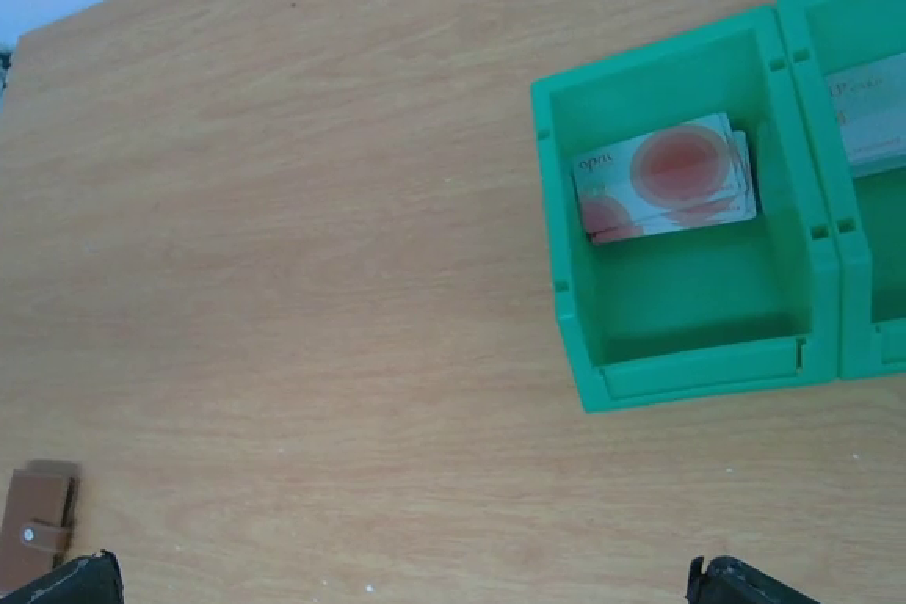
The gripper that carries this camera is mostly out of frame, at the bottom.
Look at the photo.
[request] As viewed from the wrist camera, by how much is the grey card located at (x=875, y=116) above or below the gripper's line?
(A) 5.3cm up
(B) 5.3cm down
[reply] A
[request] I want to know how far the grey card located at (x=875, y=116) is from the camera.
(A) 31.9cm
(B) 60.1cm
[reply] A
